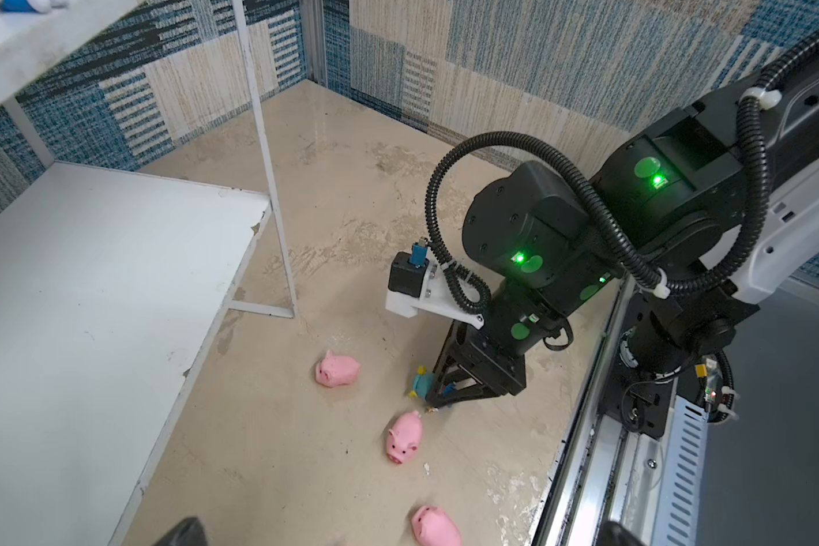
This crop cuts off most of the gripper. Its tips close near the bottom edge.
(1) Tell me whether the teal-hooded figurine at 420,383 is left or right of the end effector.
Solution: For the teal-hooded figurine at 420,383, it's right.
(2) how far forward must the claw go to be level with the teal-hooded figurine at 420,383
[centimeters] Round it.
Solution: About 28 cm along the axis.
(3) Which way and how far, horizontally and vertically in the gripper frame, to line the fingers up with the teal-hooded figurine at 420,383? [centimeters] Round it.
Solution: Move the gripper 2 cm to the right and 16 cm down.
